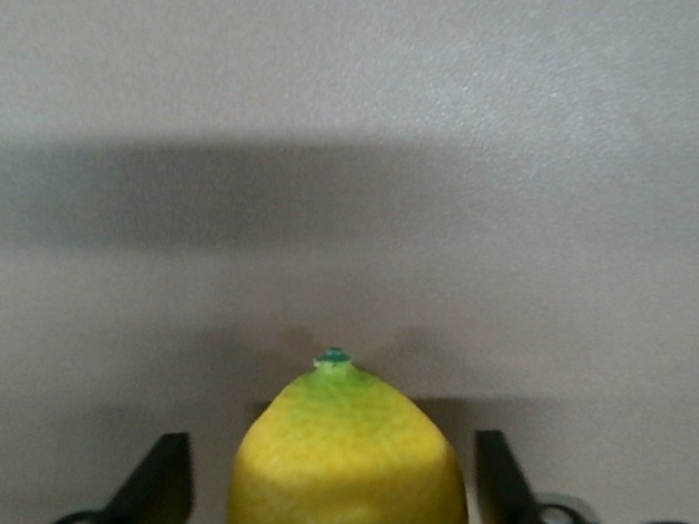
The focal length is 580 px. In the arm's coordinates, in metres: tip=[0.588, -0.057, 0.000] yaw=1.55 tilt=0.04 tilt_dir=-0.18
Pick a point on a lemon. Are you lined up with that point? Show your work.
Lemon: pixel (346, 489)
Going straight down, the gripper lands at: (333, 447)
Error right in the picture ≈ 0.006 m
Error up in the picture ≈ 0.013 m (as if seen from straight overhead; perspective puts the point's pixel below the landing spot)
Picture right, in the arm's axes = (cos(yaw), sin(yaw)) = (cos(1.55), sin(1.55)) = (0.021, 1.000)
Picture up, in the arm's axes = (-sin(yaw), cos(yaw)) = (-1.000, 0.021)
Move = error right * picture right + error up * picture up = 0.006 * (0.021, 1.000) + 0.013 * (-1.000, 0.021) = (-0.013, 0.006) m
New position = tip + move = (0.588, -0.057) + (-0.013, 0.006) = (0.575, -0.051) m
Length of the move = sqrt((-0.013)^2 + 0.006^2) = 0.014 m
Lined up (within 0.02 m)? 0.014 < 0.02, so yes
